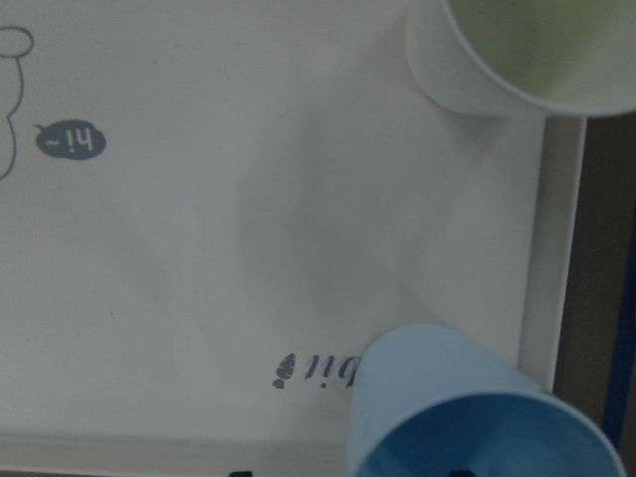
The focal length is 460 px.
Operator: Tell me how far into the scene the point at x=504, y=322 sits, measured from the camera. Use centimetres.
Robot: Estimated at 20.0 cm.
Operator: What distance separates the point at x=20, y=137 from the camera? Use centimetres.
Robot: Maybe 18.9 cm.
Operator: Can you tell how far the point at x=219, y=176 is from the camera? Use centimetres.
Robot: I'd say 19.1 cm.
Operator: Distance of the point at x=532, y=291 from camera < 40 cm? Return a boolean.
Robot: True
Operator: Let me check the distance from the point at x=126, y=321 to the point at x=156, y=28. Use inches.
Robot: Roughly 4.8 in in a straight line.
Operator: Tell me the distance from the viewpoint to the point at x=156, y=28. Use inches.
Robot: It's about 7.2 in away.
